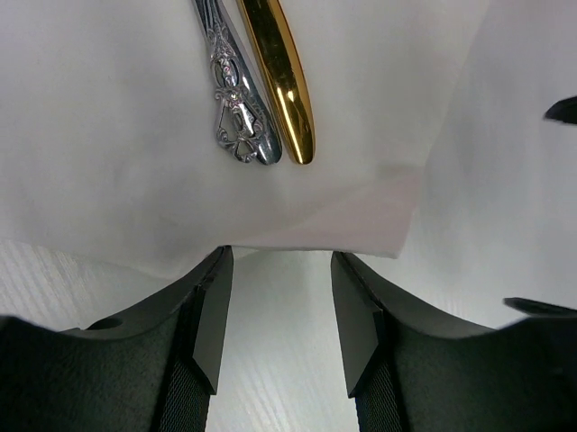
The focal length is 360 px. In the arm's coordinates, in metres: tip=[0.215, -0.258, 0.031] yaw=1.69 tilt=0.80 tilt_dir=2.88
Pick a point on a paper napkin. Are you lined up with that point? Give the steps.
Paper napkin: pixel (108, 135)
Going straight down, the gripper lands at: (267, 251)
Offset right in the image ≈ -0.064 m
Offset up in the image ≈ 0.051 m
Image right, in the arm's axes = (cos(yaw), sin(yaw)) = (cos(1.69), sin(1.69)) = (-0.119, 0.993)
Image up, in the arm's axes = (-sin(yaw), cos(yaw)) = (-0.993, -0.119)
Move = offset right · image right + offset up · image up = -0.064 · (-0.119, 0.993) + 0.051 · (-0.993, -0.119) = (-0.043, -0.070) m
Target = tip + move = (0.215, -0.258) + (-0.043, -0.070) = (0.172, -0.328) m
Distance to move = √((-0.043)² + (-0.070)²) = 0.082 m
Lined up (within 0.02 m)? 0.082 ≥ 0.02, so no
